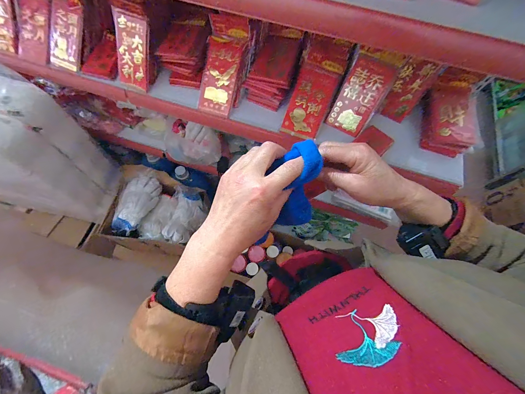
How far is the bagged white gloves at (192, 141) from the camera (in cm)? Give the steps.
Edges: (164, 142), (220, 142)
True span ≈ 18.4 cm
Span in pixels = 220 − 164 = 56 px
Focal length ≈ 230 px
Depth = focal length × true span / span in pixels = 230 × 18.4 / 56 = 75.6 cm
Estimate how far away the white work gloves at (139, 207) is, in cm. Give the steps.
Edges: (152, 176), (117, 233)
True span ≈ 25.3 cm
Span in pixels = √((152 − 117)² + (233 − 176)²) = 67 px
Depth = focal length × true span / span in pixels = 230 × 25.3 / 67 = 86.9 cm
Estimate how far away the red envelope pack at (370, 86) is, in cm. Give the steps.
Edges: (384, 50), (344, 133)
True span ≈ 22.3 cm
Span in pixels = √((384 − 344)² + (133 − 50)²) = 92 px
Depth = focal length × true span / span in pixels = 230 × 22.3 / 92 = 55.8 cm
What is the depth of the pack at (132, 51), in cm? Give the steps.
Edges: (129, 1), (137, 89)
True span ≈ 22.6 cm
Span in pixels = √((137 − 129)² + (89 − 1)²) = 88 px
Depth = focal length × true span / span in pixels = 230 × 22.6 / 88 = 59.1 cm
